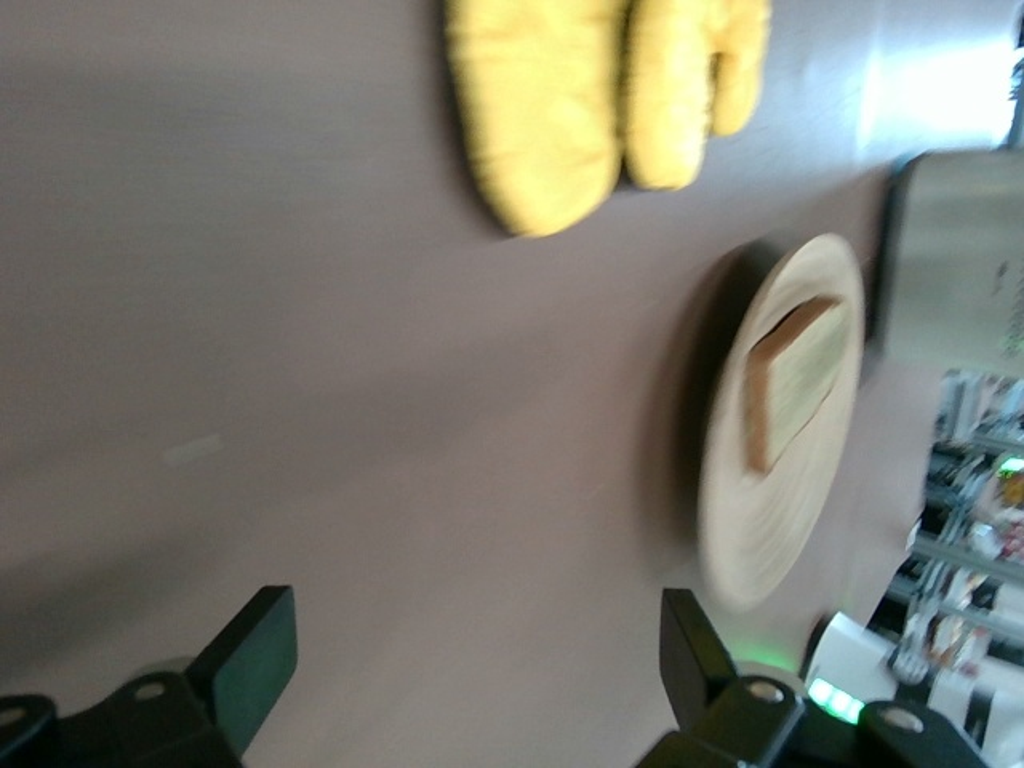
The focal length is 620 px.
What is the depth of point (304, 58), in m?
0.194
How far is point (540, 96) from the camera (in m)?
0.248
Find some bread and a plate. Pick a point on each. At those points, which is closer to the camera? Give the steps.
Bread: at (794, 364), depth ≈ 45.2 cm
Plate: at (756, 519), depth ≈ 51.7 cm
Compare the depths: 45.2 < 51.7
Closer to the camera: bread
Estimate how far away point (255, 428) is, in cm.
20.8
